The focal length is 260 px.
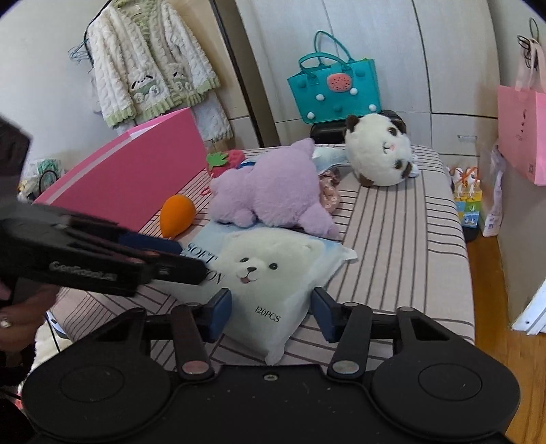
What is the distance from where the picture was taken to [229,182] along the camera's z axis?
215 millimetres

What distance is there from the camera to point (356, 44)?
699 millimetres

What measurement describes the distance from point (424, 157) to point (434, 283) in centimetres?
19.2

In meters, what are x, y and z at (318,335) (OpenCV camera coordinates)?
(0.029, 0.058, 0.140)

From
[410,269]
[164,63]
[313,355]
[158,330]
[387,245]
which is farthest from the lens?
[164,63]

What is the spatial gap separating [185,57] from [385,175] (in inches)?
44.10

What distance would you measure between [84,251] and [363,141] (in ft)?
0.73

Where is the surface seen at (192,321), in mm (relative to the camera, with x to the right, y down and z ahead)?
(-30, 33, 92)

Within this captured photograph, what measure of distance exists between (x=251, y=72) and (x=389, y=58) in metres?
0.68

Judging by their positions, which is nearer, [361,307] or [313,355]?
[361,307]

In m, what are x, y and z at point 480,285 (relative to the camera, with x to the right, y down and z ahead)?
(0.812, 0.187, 0.716)

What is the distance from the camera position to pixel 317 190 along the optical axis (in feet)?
0.65

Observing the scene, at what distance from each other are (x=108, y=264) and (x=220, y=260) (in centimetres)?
9.3

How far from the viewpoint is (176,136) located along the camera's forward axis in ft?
1.12

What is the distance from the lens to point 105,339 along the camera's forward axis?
7.2cm

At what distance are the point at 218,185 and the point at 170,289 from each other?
99 mm

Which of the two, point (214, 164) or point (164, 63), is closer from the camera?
point (214, 164)

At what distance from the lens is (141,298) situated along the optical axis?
205 mm

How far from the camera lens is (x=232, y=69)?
1.01m

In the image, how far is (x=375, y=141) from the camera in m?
0.20

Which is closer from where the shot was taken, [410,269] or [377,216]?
[410,269]

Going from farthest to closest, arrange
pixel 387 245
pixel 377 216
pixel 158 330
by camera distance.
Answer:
pixel 377 216, pixel 387 245, pixel 158 330

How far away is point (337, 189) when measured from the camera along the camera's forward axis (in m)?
0.25
